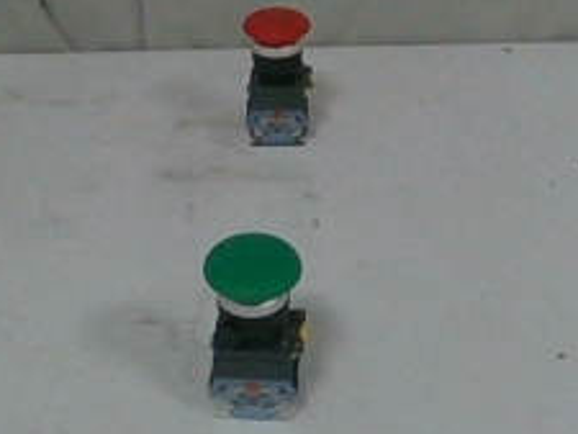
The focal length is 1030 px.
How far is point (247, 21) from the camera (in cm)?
58.0
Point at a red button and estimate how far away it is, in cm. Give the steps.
Position in the image: (276, 29)
Opposite edges: (245, 28), (309, 28)
Size in the image = 309 − 245 = 64 px
Physical size ≈ 3.6 cm
Distance = focal length × physical size ÷ size in the image = 1030 × 3.6 ÷ 64 = 57.9 cm
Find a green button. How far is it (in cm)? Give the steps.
Position in the image: (253, 268)
Opposite edges: (204, 269), (301, 269)
Size in the image = 301 − 204 = 97 px
Physical size ≈ 3.8 cm
Distance = focal length × physical size ÷ size in the image = 1030 × 3.8 ÷ 97 = 40.4 cm
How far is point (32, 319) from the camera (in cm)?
48.2
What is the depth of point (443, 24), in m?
0.691
